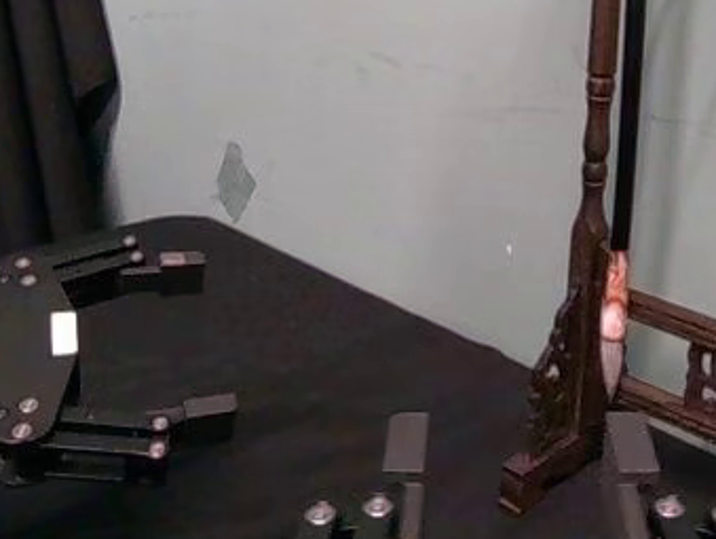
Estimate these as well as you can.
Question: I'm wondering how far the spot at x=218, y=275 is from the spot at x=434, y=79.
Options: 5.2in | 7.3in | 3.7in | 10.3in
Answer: 10.3in

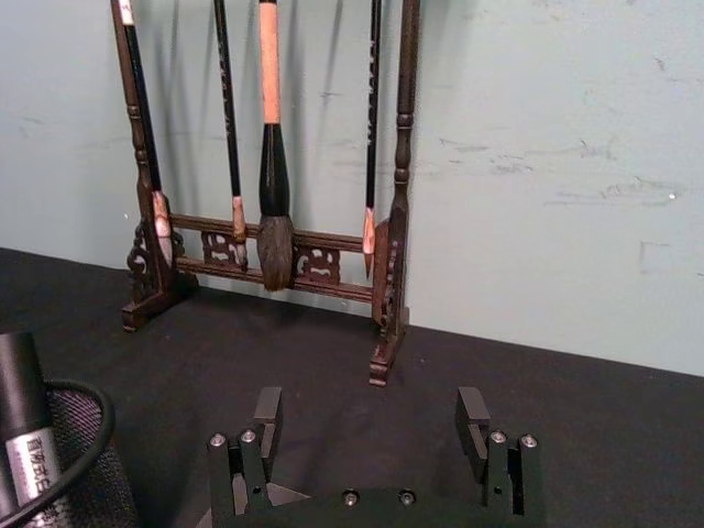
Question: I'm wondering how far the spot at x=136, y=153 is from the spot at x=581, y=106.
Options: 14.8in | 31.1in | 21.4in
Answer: 14.8in

